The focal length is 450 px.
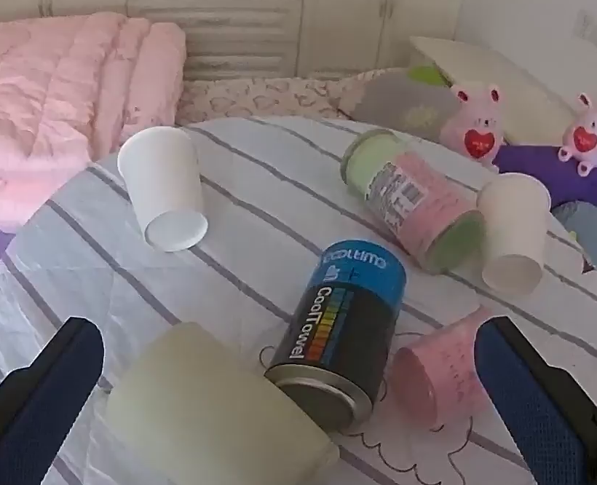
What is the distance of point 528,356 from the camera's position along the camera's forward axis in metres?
0.09

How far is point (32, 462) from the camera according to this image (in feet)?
0.23

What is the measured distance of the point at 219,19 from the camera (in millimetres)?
1790

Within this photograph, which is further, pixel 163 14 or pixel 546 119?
pixel 163 14

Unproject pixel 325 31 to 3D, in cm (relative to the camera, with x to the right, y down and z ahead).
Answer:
(13.1, -96.4, 190.3)

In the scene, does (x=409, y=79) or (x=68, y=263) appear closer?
(x=68, y=263)

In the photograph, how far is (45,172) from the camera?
0.75 metres

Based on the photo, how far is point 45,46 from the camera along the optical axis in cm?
106.4

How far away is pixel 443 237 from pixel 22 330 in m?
0.32

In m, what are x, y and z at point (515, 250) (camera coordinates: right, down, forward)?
(0.169, 0.009, 0.322)

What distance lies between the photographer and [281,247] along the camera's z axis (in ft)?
1.21

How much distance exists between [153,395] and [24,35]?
1.43 m

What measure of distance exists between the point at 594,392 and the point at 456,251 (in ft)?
0.55

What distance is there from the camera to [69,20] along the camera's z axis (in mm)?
1243

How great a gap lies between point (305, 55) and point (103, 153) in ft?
4.58

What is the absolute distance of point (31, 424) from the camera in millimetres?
71

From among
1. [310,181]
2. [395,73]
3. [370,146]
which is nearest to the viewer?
[370,146]

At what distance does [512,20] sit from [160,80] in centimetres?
139.3

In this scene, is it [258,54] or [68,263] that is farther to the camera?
[258,54]

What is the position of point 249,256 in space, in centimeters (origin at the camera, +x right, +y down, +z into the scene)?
(-3.9, 1.2, 35.8)

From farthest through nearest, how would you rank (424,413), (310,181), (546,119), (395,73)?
(395,73) → (546,119) → (310,181) → (424,413)

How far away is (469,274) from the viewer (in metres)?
0.37
